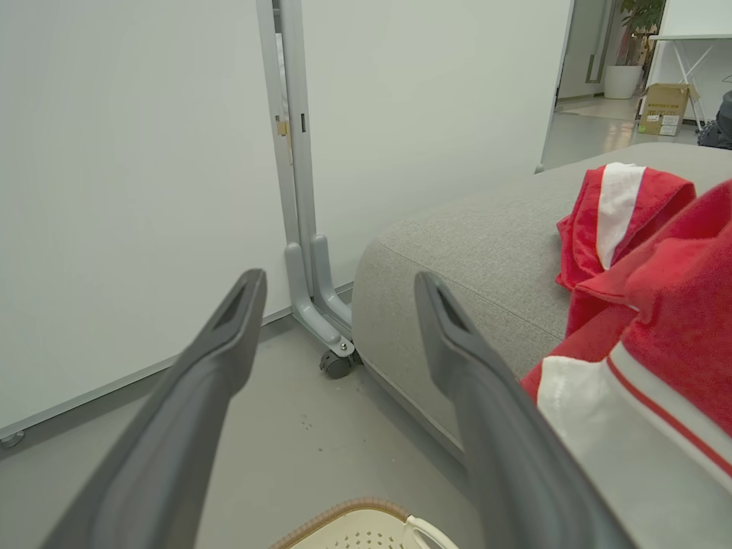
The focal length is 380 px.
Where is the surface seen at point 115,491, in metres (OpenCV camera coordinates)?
(-0.036, 0.031, 0.050)

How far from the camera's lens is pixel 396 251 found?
576 mm

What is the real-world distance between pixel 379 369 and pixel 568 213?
1.251 feet

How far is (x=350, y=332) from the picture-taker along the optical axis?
829 mm

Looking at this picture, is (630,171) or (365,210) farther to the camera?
(365,210)

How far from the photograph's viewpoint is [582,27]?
3540 millimetres

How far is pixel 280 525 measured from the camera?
0.535 m

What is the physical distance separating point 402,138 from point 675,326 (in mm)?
822

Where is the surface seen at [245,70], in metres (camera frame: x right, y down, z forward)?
(-0.206, -0.353, 0.612)

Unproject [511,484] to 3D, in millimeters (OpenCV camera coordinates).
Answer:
(22, 32, 59)

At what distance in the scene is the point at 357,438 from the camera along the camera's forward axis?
66.3cm

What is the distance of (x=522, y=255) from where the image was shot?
497 mm

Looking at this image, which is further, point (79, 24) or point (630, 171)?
point (79, 24)

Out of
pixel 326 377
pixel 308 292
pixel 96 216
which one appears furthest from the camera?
pixel 308 292

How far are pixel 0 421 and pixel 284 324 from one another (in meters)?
0.570

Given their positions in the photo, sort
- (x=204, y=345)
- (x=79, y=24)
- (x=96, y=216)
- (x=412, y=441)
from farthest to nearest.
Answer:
(x=412, y=441), (x=96, y=216), (x=79, y=24), (x=204, y=345)

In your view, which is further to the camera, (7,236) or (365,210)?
(365,210)

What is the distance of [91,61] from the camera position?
46.7 cm

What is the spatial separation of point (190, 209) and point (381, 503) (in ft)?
1.780

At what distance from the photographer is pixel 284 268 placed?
0.821m

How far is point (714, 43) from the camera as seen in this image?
8.465ft

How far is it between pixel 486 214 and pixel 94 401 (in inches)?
32.67

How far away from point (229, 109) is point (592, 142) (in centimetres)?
270.3
